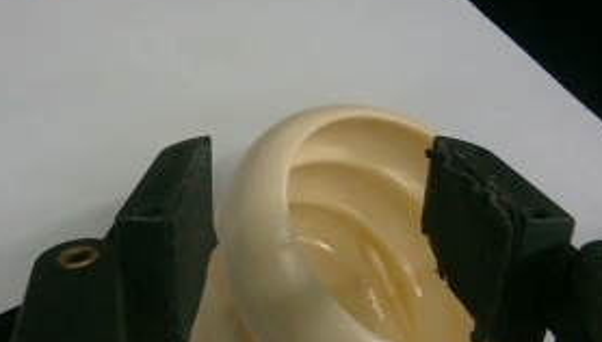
Comparing the spot at (382, 91) and the spot at (87, 228), the more distant object is the spot at (382, 91).
distance from the spot at (334, 27) to the spot at (87, 228) is roughly 0.24 m
Along the camera's viewing axis, the cup near (338, 256) is 0.21 m out.
The actual distance between the cup near (338, 256) and the spot at (445, 76) is close to 0.22 m.
Of the two, the spot at (146, 29) and the spot at (178, 265), the one nearest the camera is the spot at (178, 265).
